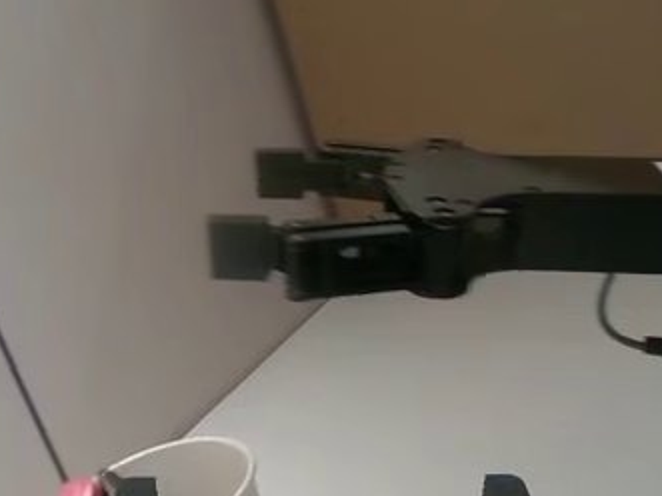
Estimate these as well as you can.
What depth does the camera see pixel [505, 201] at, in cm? 24.2 centimetres
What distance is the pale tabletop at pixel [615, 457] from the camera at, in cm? 43.8 centimetres
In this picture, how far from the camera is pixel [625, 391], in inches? 19.9 inches
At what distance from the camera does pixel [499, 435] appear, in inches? 19.4 inches
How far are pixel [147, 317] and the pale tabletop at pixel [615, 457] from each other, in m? 0.368 metres
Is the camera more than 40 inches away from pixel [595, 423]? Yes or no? no
